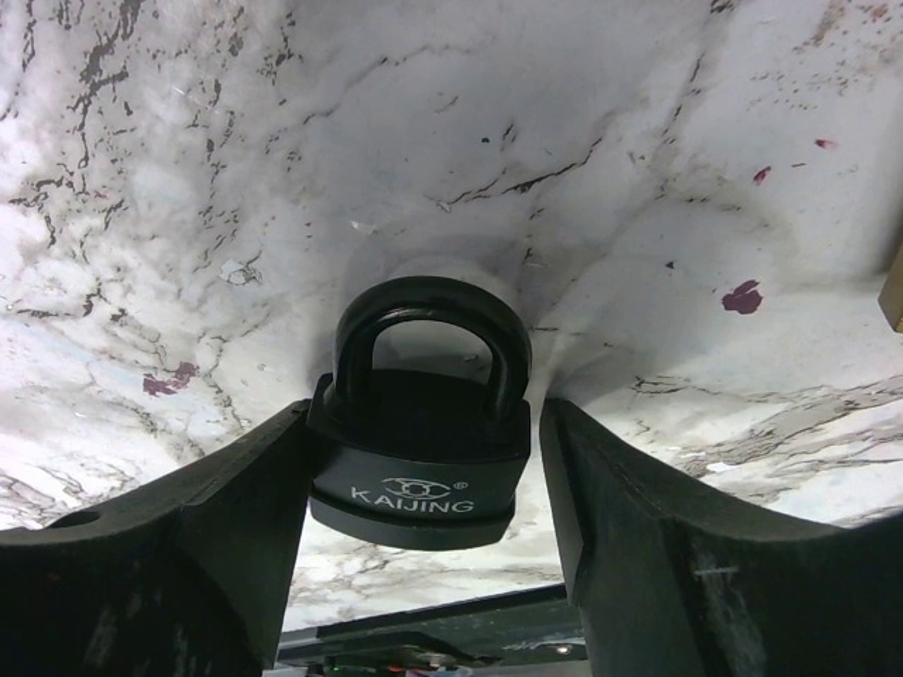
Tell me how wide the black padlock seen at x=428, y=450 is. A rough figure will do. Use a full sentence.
A gripper closing on the black padlock seen at x=428, y=450 needs an opening of about 52 mm.
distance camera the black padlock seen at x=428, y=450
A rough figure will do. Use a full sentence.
In camera coordinates, the black padlock seen at x=428, y=450 has a depth of 123 mm.
